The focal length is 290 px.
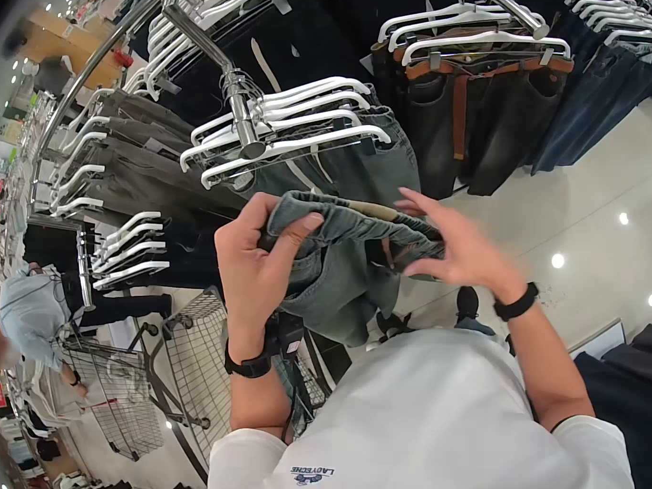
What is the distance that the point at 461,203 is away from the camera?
139.8cm

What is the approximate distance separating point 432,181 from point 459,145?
0.371 meters

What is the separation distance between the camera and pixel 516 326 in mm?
323

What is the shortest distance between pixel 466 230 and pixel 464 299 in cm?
115.9

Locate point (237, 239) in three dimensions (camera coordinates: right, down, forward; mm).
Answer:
(-72, -5, 232)

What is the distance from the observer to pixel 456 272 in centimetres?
33.5

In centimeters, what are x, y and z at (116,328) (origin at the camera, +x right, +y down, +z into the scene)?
(-215.8, 75.0, 229.7)

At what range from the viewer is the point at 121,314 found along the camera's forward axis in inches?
73.93

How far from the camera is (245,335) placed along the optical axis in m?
0.270

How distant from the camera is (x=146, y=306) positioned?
198.3cm

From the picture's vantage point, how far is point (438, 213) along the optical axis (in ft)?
1.129

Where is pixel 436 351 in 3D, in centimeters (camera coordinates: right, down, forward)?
(15.5, 15.3, 37.6)

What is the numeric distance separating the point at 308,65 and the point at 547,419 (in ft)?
2.515

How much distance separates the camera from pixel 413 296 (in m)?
1.410

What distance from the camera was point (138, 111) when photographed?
0.697m

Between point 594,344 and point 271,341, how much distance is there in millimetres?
1664

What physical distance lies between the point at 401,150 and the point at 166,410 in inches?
95.40
